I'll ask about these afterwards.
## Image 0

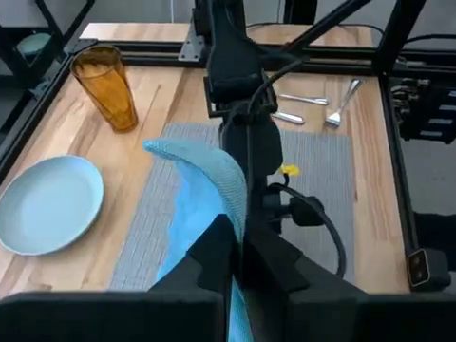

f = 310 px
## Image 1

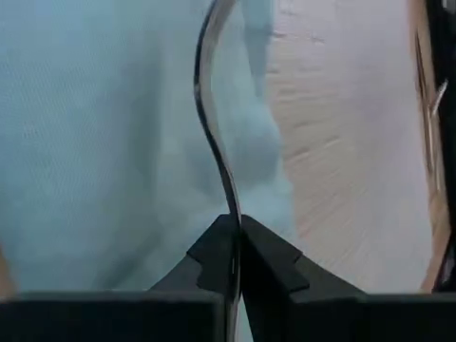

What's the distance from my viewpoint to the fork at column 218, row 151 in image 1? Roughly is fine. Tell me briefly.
Maybe 130 mm.
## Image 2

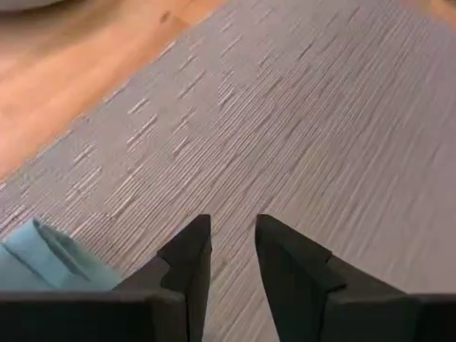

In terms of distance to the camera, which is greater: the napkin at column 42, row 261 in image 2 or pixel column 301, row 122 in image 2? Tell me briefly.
Pixel column 301, row 122 in image 2, I'd say.
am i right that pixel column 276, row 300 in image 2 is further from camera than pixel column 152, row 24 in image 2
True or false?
False
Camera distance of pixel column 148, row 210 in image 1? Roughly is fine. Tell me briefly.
Around 104 mm.
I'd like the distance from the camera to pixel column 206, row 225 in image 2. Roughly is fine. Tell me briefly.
Around 93 mm.
